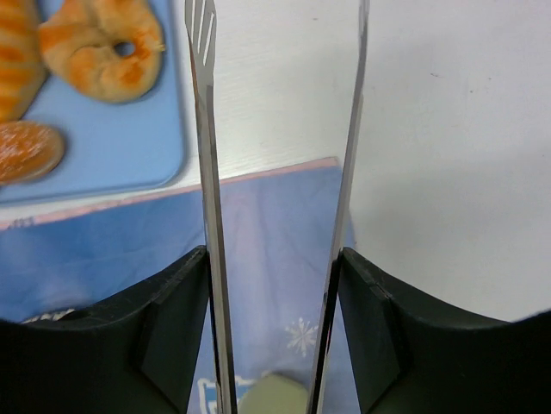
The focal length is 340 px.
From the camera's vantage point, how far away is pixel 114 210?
1.123ft

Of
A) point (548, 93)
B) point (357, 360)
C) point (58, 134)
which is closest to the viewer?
point (357, 360)

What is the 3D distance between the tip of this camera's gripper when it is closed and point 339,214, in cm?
17.5

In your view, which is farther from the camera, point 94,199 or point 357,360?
point 94,199

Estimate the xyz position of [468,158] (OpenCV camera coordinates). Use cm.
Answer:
(17.4, -4.2, 29.7)

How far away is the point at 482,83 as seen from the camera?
294 mm

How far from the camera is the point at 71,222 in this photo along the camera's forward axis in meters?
0.35

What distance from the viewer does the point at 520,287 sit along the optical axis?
0.966 feet

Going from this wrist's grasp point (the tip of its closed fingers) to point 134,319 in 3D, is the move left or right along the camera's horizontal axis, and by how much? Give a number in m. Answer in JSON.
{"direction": "left", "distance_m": 0.030}

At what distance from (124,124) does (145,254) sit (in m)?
0.13

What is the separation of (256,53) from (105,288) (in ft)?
0.91

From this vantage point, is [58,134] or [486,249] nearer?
[486,249]

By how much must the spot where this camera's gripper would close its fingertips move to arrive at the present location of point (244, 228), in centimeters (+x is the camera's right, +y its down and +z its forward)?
(-2.6, 0.2, 17.6)

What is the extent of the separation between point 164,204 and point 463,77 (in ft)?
0.98

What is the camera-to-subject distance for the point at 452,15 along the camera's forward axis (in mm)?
296

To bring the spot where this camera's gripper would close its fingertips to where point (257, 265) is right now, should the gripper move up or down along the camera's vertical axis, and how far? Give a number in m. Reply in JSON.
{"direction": "down", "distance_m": 0.036}

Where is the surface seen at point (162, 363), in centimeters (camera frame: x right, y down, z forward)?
(-2.9, 4.1, 8.7)

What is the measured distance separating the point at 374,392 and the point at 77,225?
34.7 centimetres

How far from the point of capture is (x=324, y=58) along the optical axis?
31.2 centimetres

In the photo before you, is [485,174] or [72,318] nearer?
[72,318]

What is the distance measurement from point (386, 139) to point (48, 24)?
31.9 cm

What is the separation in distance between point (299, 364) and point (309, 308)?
5.5cm

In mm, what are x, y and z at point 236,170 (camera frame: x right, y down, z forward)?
(-35, -34, 326)

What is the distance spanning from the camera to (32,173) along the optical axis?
32.5 centimetres

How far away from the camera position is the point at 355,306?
0.359 ft

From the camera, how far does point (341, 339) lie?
0.31 metres

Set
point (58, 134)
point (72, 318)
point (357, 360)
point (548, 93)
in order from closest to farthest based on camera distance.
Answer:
point (72, 318)
point (357, 360)
point (548, 93)
point (58, 134)
